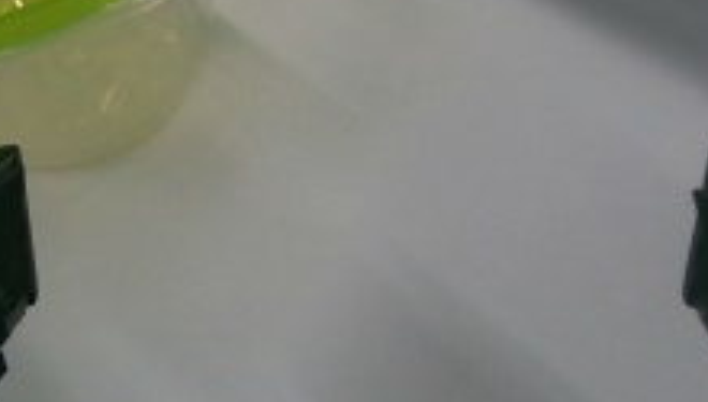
Prompt: Pixel (165,53) and pixel (526,246): which of them is farther from the lens?
Response: Pixel (165,53) is further.

Prompt: Which of the two, pixel (564,20) or pixel (300,390), is further from the camera?
Response: My answer is pixel (564,20).

Prompt: What distance separates pixel (558,85) from the camera?
Response: Somewhere near 17.5 centimetres.

Prompt: Depth estimate for pixel (603,201), please.
Response: Roughly 16.0 centimetres from the viewpoint.

Prompt: Find the depth of pixel (62,336).
Response: Roughly 15.2 centimetres from the viewpoint.

Prompt: Now find how far pixel (564,20) is from pixel (603,201).
Response: It's about 5.3 centimetres.

Prompt: How far do you reckon pixel (300,390) is from pixel (62,336)?
Response: They're about 5.4 centimetres apart.

